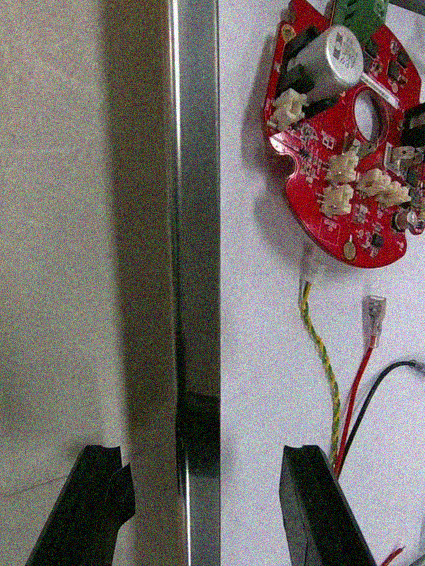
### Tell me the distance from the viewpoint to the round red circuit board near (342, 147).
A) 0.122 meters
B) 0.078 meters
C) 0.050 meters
A

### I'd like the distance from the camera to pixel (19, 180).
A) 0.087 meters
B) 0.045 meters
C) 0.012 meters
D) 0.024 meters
A

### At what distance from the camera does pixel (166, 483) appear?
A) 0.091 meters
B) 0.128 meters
B

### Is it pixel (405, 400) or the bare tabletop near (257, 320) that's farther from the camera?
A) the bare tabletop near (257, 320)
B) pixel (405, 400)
B

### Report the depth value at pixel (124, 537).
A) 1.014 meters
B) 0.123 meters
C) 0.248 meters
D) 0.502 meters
B

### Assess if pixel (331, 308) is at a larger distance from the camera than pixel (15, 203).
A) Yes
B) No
A

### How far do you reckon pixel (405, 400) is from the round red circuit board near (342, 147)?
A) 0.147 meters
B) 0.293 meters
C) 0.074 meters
A

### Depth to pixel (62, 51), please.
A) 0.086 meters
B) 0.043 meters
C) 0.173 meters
A

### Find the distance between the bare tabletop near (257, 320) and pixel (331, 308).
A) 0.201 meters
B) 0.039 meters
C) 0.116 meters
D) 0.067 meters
B

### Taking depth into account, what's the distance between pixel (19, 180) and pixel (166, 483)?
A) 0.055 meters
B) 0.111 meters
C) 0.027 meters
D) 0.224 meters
B

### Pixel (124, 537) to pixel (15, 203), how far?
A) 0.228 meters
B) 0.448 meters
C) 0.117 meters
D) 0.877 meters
C

